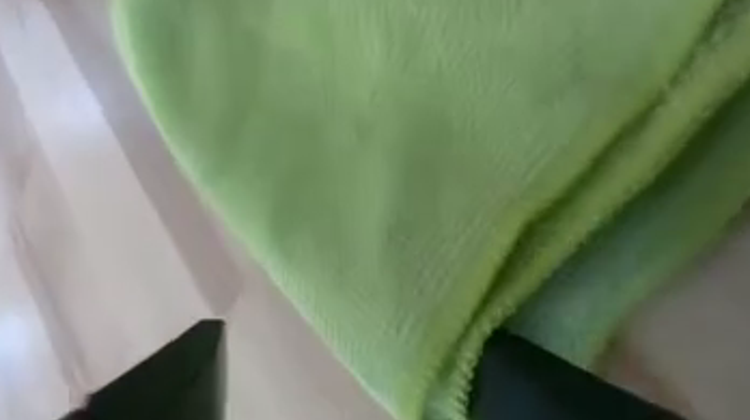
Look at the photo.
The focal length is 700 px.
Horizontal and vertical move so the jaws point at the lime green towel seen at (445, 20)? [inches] 0.7 inches to the right / 1.9 inches up
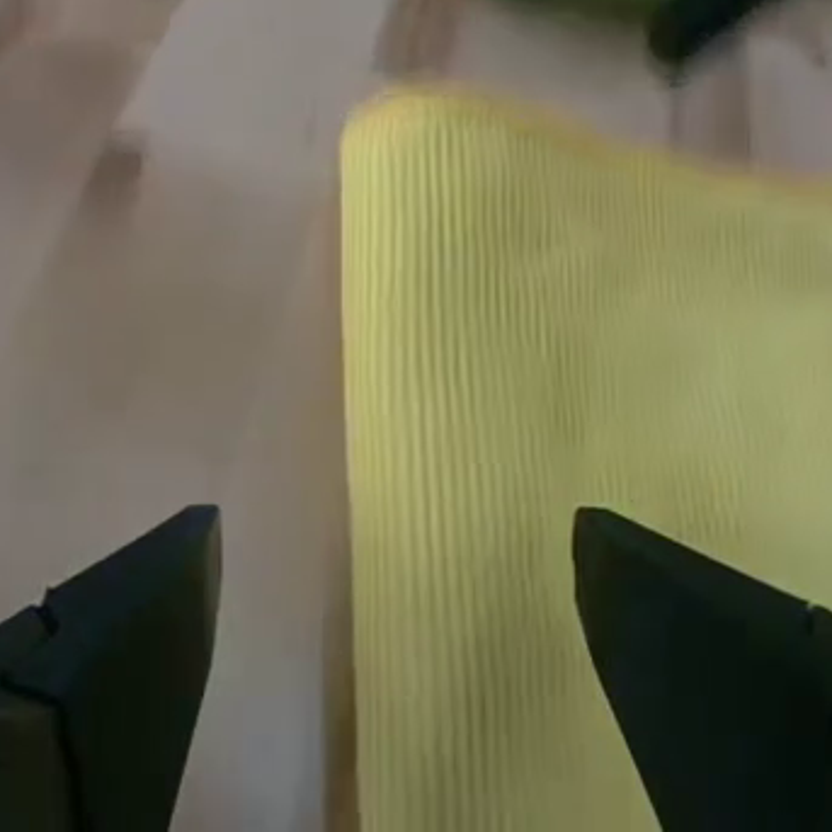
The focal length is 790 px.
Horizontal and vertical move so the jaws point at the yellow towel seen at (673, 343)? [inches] 2.3 inches to the right / 0.5 inches up
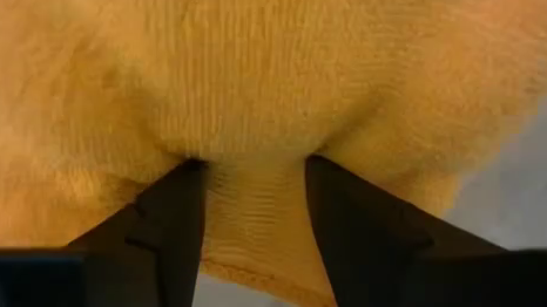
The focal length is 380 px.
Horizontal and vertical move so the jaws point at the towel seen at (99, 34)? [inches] 1.6 inches to the left / 1.5 inches up
